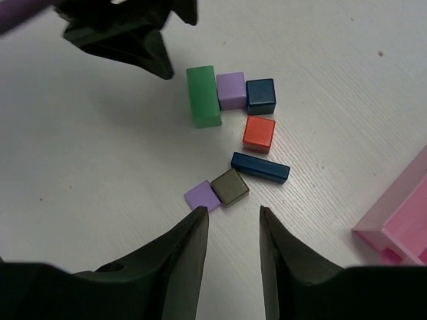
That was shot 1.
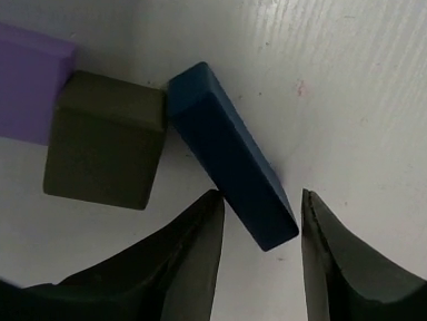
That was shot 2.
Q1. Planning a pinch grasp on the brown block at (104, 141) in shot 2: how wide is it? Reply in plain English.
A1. Edge to edge, the brown block at (104, 141) in shot 2 spans 2.9 cm.

